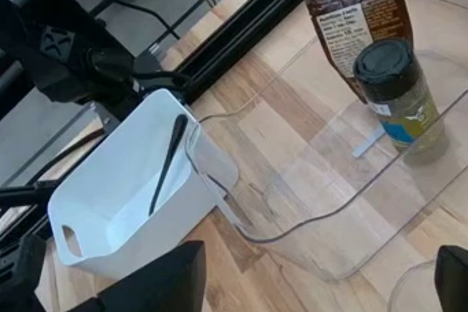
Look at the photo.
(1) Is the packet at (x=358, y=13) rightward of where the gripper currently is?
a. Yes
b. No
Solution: a
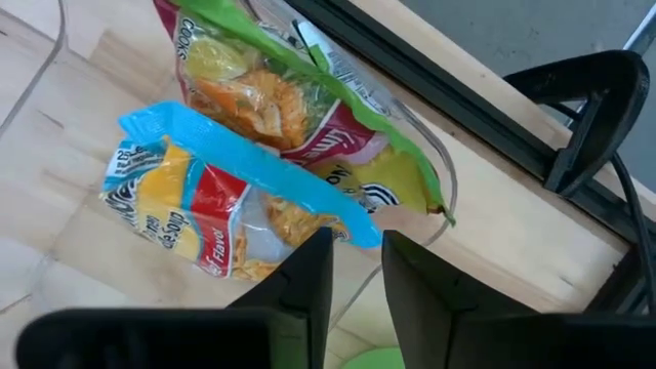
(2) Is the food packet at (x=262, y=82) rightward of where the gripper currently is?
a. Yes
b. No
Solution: b
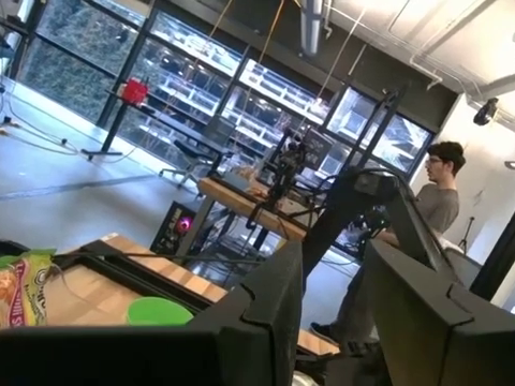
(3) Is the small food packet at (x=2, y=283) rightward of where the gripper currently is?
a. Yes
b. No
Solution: b
